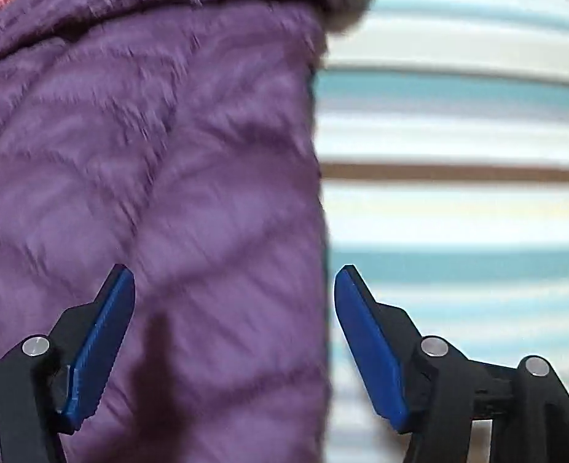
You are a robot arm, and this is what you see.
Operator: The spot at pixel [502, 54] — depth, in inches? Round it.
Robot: 9 inches
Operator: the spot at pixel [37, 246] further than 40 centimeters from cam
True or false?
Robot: False
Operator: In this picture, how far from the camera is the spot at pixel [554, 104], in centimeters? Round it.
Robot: 19 centimeters
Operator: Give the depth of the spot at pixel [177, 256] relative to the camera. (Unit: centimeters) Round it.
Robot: 14 centimeters
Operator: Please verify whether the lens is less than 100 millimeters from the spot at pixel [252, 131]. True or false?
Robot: False
